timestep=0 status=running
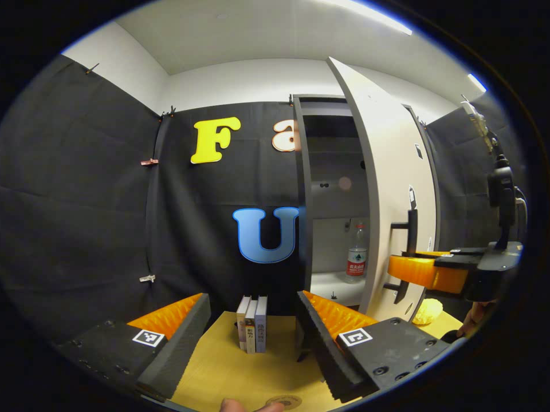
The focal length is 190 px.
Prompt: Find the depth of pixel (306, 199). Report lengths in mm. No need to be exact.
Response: 414mm

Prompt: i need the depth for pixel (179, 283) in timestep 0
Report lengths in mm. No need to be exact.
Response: 848mm

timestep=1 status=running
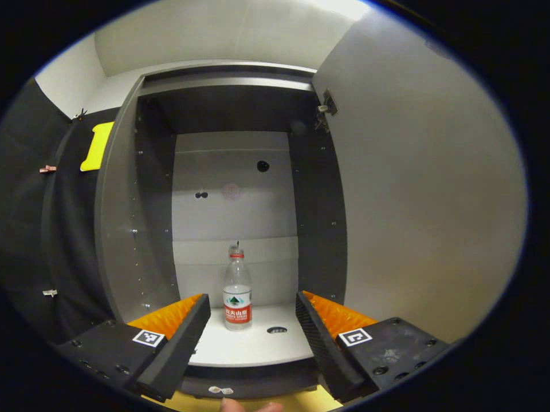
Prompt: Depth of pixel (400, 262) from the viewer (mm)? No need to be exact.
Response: 155mm

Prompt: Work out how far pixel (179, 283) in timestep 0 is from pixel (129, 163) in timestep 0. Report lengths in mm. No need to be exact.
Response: 802mm

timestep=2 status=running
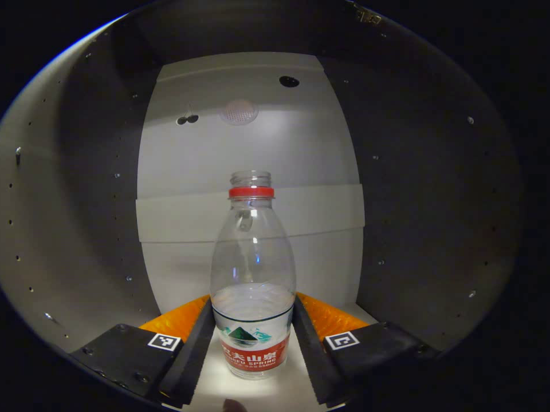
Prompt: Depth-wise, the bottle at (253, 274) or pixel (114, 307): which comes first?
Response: the bottle at (253, 274)

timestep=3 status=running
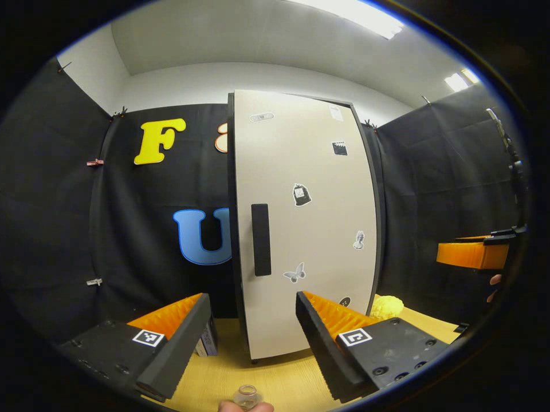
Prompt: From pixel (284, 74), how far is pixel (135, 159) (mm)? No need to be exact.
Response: 1213mm

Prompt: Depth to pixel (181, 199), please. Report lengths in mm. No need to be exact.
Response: 792mm

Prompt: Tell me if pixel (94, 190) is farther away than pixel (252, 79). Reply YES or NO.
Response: NO

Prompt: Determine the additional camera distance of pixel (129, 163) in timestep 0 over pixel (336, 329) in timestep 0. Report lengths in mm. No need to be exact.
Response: 613mm

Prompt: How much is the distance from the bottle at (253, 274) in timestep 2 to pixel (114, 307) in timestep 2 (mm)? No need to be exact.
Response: 206mm

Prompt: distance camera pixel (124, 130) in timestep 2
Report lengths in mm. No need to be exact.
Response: 177mm

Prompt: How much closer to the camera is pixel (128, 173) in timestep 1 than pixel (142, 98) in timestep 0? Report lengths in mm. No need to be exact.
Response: 522mm

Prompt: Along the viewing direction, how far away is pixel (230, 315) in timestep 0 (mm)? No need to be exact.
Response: 790mm

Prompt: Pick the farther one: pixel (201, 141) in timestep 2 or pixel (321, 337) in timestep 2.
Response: pixel (201, 141) in timestep 2

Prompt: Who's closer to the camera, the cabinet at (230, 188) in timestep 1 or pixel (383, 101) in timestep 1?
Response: pixel (383, 101) in timestep 1

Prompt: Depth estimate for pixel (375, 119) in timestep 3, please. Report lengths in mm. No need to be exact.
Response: 1200mm

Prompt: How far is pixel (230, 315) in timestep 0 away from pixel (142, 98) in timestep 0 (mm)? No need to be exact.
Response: 1599mm

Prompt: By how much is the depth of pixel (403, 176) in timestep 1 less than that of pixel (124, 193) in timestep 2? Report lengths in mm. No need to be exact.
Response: 40mm

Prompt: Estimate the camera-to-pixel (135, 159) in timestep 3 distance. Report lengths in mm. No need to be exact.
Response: 732mm

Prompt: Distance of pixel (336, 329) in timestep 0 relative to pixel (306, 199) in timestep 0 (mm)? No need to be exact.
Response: 350mm

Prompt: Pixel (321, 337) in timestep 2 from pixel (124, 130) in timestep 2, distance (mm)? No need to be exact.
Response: 338mm

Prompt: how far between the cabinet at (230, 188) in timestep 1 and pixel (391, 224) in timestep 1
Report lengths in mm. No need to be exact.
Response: 418mm

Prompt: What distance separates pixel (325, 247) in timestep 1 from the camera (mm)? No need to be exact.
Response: 347mm

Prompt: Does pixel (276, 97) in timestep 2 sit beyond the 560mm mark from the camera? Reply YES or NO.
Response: NO

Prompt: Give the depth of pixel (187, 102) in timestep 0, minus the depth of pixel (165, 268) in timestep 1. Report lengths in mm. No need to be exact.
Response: 583mm

